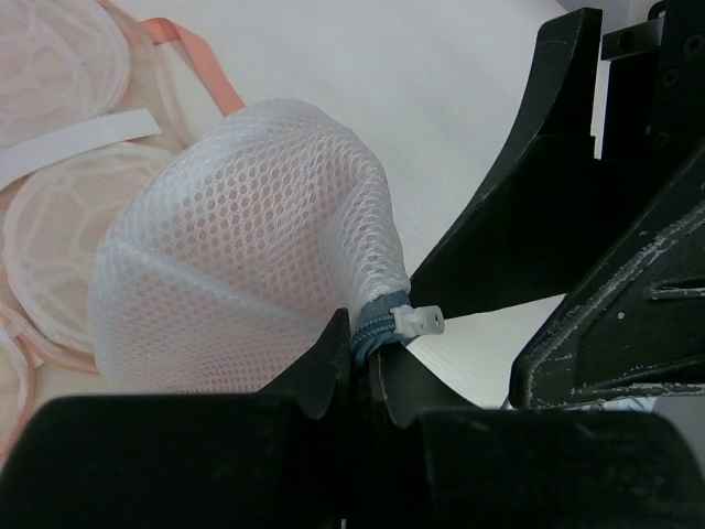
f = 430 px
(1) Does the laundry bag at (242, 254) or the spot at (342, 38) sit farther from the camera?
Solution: The spot at (342, 38)
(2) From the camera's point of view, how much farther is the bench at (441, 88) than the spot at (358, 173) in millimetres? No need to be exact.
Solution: 290 millimetres
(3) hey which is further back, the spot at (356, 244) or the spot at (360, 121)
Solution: The spot at (360, 121)
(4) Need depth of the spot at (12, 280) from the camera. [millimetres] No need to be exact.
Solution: 269 millimetres
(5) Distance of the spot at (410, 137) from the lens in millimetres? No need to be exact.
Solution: 411 millimetres
